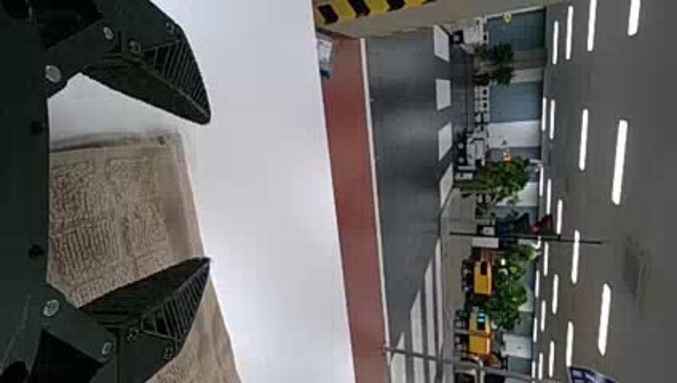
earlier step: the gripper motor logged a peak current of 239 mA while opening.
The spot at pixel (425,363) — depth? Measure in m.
5.20 metres, roughly.

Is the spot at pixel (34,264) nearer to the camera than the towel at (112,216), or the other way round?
The spot at pixel (34,264), it seems.

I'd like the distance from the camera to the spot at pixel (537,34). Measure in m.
I'd say 11.30 metres.

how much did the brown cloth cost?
can't tell from the photo

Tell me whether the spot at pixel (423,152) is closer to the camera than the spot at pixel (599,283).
yes

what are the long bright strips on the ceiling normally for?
they're lights, used to light up the room.

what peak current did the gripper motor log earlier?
239 mA

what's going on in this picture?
a black gripper is open over a brown textured cloth on a white surface, with a large indoor space with road markings, trees and rows of ceiling lights seen sideways in the background.

